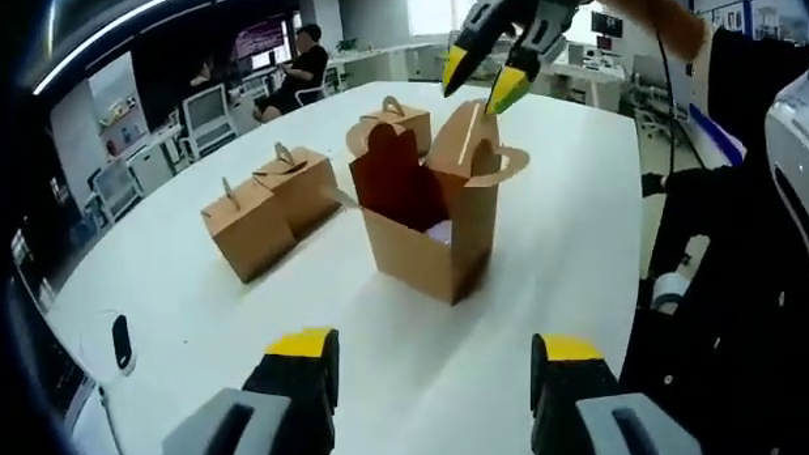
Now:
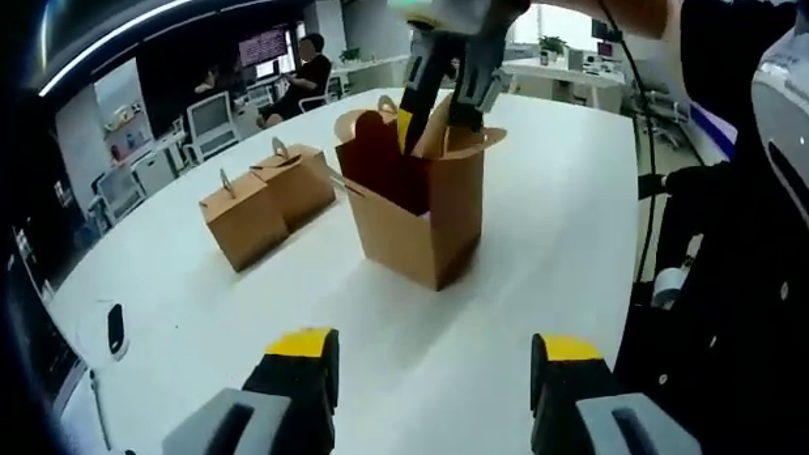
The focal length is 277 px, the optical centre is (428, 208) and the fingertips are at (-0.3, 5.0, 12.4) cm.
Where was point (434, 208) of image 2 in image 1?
[453, 231]
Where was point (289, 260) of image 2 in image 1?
[298, 271]
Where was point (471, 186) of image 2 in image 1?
[485, 207]
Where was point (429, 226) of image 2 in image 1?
[448, 249]
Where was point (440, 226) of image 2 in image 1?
[458, 247]
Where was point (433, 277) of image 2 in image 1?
[448, 294]
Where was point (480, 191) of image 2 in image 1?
[494, 210]
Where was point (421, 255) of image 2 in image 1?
[436, 273]
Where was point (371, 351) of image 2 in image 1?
[388, 367]
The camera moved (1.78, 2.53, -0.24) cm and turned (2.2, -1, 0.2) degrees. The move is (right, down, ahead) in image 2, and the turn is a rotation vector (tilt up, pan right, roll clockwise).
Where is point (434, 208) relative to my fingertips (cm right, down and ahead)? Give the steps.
Match in image 1: (453, 231)
Lens distortion: small
With the camera's turn undone = (453, 231) rotated by (-2.2, 1, -0.2) degrees = (458, 242)
Shift in y = 242 − 208 = 34 px
Pixels from centre = 242 − 208 = 34 px
Depth = (focal length × move down − pixels from centre × move ahead) / shift = (277 × 2.53 − 34 × (-0.24)) / 34 = (700.81 − (-8.16)) / 34 = 708.97 / 34 = 20.9 cm
Right of the camera = (x − centre x) × depth / focal length = (434 − 428) × 20.9 / 277 = 0.5 cm
Down from the camera = (y − centre y) × depth / focal length = (208 − 208) × 20.9 / 277 = 0.0 cm
From the fingertips = (right, down, depth) − fingertips = (0.5, 0.0, 20.9) − (-0.3, 5.0, 12.4) = (0.8, -5.0, 8.5) cm
Is that point where the fingertips would close? no
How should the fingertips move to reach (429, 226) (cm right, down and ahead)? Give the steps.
Match in image 1: (448, 249)
Lens distortion: small
With the camera's turn undone = (448, 249) rotated by (-2.2, 1, -0.2) degrees = (453, 260)
Shift in y = 260 − 226 = 34 px
Pixels from centre = 260 − 208 = 52 px
Depth = (focal length × move down − pixels from centre × move ahead) / shift = (277 × 2.53 − 52 × (-0.24)) / 34 = (700.81 − (-12.48)) / 34 = 713.29 / 34 = 21.0 cm
Right of the camera = (x − centre x) × depth / focal length = (429 − 428) × 21.0 / 277 = 0.1 cm
Down from the camera = (y − centre y) × depth / focal length = (226 − 208) × 21.0 / 277 = 1.4 cm
From the fingertips = (right, down, depth) − fingertips = (0.1, 1.4, 21.0) − (-0.3, 5.0, 12.4) = (0.4, -3.6, 8.6) cm
Is that point where the fingertips would close? no
